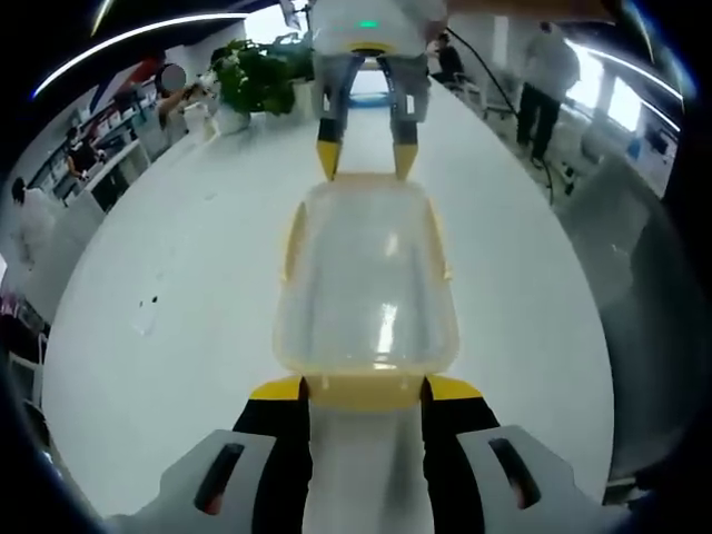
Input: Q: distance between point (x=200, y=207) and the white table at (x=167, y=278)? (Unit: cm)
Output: Roughly 15 cm.
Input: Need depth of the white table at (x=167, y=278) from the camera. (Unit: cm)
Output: Roughly 24 cm.
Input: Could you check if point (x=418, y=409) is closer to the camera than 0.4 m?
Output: Yep.
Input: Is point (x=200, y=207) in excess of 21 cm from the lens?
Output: Yep.
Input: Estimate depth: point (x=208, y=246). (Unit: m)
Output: Roughly 0.27 m.
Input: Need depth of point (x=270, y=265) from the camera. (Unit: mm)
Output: Roughly 247 mm.
